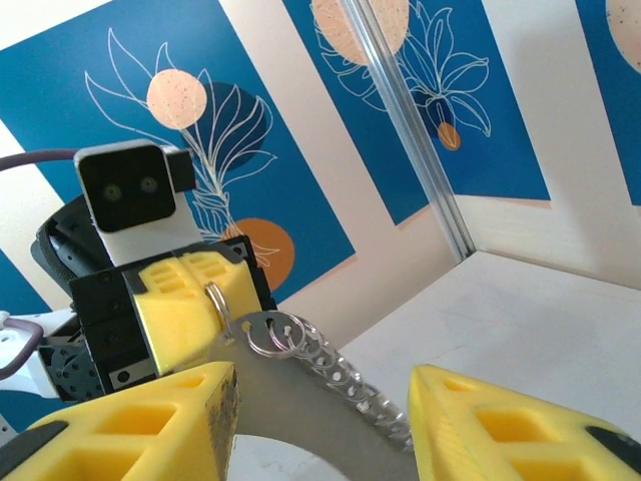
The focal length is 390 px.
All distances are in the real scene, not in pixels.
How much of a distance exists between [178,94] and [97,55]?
139 mm

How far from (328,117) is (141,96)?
0.346 meters

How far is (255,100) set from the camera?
744 millimetres

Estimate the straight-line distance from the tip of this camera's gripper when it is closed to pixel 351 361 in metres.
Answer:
0.681

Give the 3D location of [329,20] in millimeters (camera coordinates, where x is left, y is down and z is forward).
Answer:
(-21, -429, 763)

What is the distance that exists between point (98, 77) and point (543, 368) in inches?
32.21

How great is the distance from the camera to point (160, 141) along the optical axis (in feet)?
2.307

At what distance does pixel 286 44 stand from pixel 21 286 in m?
0.642

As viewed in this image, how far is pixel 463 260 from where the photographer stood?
92.4 centimetres

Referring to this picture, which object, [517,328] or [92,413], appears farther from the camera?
[517,328]

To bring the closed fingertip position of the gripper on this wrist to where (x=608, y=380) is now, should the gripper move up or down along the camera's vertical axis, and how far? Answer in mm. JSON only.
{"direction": "down", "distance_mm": 131}

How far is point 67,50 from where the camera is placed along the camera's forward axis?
0.641 metres

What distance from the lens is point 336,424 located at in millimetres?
160

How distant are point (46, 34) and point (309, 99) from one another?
450mm

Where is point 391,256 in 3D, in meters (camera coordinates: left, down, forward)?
(-0.162, 0.035, 0.879)

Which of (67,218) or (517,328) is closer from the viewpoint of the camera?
(67,218)

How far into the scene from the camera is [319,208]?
81.2 centimetres

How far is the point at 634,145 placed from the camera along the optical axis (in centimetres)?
46.9

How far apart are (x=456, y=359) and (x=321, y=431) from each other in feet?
1.685

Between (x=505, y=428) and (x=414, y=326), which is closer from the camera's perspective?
(x=505, y=428)

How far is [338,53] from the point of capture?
77.7 centimetres

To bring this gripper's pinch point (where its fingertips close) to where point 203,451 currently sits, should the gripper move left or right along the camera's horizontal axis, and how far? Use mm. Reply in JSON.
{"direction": "left", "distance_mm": 22}

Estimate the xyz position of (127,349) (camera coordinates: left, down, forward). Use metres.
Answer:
(0.100, 0.057, 0.205)

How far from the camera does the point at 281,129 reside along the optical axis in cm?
76.6

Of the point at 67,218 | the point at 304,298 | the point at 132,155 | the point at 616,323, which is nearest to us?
the point at 132,155

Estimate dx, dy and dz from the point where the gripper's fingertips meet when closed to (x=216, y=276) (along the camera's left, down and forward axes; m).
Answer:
(0.046, -0.018, 0.080)

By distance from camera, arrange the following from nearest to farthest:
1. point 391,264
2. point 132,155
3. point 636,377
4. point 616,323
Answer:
point 132,155
point 636,377
point 616,323
point 391,264
